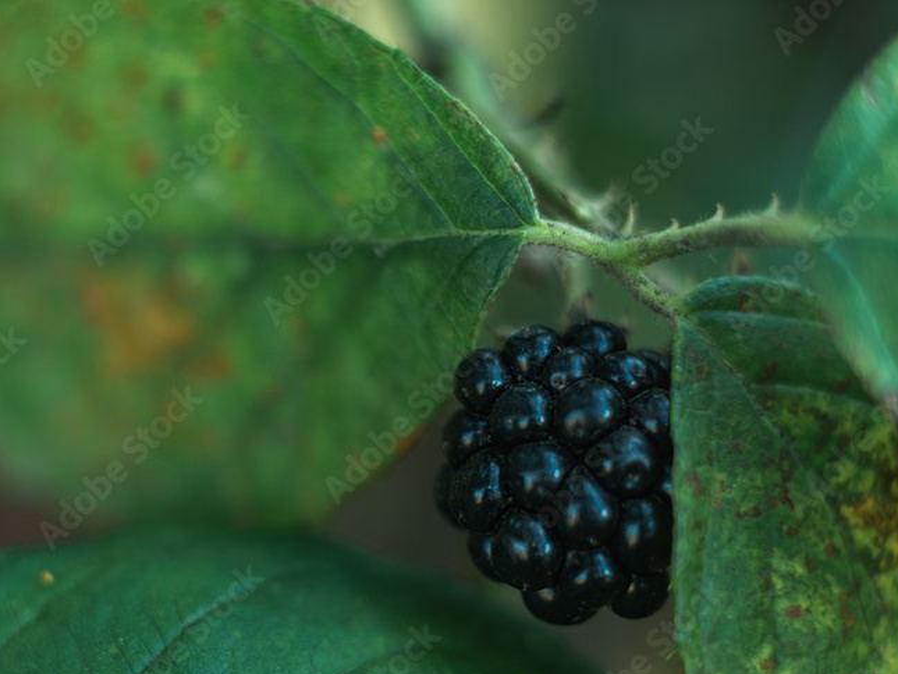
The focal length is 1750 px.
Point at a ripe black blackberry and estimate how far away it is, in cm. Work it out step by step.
Pixel: (565, 471)
Opposite edges: (540, 326), (588, 618)
Size in pixels = sqrt((588 - 540)**2 + (618 - 326)**2) = 296 px
Real size ~ 1.7 cm
Distance = focal length * real size / size in pixels = 1750 * 1.7 / 296 = 10.1 cm
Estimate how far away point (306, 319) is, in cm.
11.7
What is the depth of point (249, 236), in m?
0.12
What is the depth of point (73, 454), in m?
0.13
